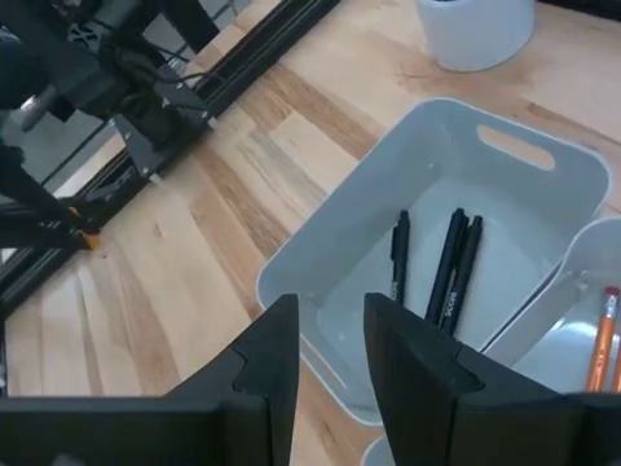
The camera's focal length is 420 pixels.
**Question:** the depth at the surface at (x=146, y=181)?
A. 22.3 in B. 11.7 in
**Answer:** A

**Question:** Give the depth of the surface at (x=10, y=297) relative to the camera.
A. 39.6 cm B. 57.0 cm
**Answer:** B

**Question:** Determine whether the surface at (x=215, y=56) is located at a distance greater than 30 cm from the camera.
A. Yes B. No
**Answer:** A

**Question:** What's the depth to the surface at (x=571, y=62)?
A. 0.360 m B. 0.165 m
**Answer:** A

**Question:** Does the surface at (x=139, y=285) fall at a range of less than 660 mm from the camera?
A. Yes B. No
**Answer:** A

